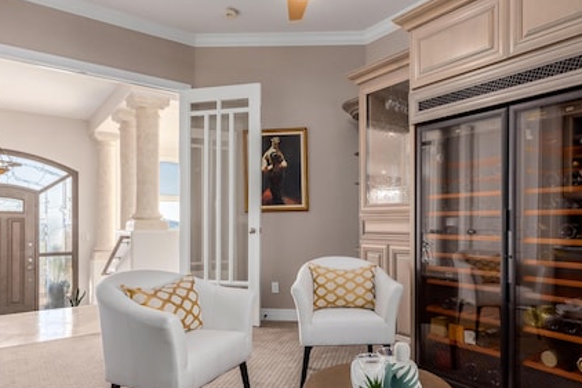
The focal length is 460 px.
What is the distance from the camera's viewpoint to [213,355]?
2.16 metres

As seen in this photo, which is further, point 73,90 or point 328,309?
point 73,90

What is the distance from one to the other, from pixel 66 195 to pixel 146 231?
3.51 metres

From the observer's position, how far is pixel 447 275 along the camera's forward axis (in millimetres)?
2919

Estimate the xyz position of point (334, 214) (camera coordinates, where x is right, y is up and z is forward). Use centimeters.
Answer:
(45, -21, 458)

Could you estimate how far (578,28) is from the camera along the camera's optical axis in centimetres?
217

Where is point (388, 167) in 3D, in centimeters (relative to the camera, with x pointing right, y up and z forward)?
(83, 22, 384)

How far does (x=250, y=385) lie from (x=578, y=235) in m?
2.01

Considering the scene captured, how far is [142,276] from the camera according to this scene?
2.51 m

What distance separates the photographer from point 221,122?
4616mm

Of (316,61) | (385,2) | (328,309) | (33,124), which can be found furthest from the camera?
(33,124)

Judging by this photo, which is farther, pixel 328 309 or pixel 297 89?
pixel 297 89

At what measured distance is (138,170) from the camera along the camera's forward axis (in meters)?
6.28

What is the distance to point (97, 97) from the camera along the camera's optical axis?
7483 mm

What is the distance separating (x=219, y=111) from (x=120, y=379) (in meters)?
2.99

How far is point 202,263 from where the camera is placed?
177 inches

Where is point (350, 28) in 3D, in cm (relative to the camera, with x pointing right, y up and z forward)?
(60, 160, 452)

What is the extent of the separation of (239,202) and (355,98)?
58.7 inches

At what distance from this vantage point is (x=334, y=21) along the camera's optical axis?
438cm

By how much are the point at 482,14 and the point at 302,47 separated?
235 centimetres

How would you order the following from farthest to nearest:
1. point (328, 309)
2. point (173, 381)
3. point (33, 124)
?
point (33, 124)
point (328, 309)
point (173, 381)

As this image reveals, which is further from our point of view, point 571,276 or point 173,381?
point 571,276

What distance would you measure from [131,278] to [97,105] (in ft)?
20.7
